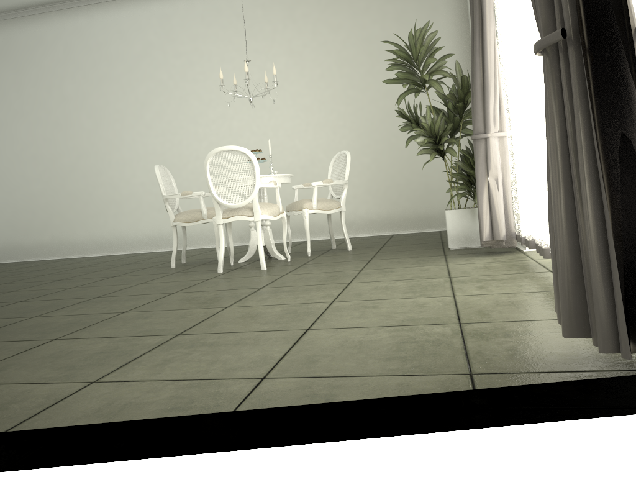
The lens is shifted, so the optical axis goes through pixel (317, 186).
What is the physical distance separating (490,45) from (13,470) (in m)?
3.61

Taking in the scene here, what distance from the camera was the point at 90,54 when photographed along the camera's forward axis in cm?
852

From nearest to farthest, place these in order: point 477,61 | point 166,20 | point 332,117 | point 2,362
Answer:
point 2,362 → point 477,61 → point 332,117 → point 166,20

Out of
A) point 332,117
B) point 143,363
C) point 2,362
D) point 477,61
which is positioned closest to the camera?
point 143,363

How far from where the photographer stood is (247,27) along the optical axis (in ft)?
26.3

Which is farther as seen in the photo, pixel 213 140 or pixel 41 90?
pixel 41 90

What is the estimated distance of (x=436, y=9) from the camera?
24.5ft

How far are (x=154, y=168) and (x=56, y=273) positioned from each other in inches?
67.3

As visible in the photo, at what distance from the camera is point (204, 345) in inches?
85.6

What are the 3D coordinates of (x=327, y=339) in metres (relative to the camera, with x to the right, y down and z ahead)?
(0.03, 0.58, 2.09)

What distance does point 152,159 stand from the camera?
828cm

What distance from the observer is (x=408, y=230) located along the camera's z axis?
7499mm

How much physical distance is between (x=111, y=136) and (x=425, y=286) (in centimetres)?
666

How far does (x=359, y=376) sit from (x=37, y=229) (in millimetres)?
8399

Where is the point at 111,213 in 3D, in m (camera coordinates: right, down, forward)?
(-3.17, 0.41, 8.41)

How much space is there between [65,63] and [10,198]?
92.4 inches

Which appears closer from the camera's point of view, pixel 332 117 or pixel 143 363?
pixel 143 363

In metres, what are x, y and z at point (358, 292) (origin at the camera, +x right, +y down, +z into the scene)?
(0.23, 0.60, 3.10)

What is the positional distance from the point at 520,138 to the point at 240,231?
5.13 meters

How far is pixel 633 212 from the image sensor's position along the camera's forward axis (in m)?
1.50

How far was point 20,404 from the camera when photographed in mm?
1636

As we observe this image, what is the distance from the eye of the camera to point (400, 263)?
4224 mm

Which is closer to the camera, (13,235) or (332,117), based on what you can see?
(332,117)
